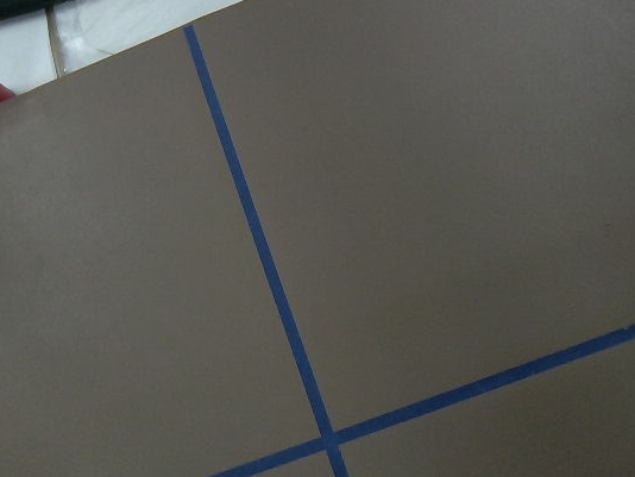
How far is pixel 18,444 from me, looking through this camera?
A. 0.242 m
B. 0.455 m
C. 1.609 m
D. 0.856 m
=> B. 0.455 m
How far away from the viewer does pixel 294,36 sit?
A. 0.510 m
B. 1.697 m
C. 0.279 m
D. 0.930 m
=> A. 0.510 m
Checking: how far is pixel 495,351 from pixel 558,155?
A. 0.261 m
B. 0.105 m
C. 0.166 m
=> C. 0.166 m
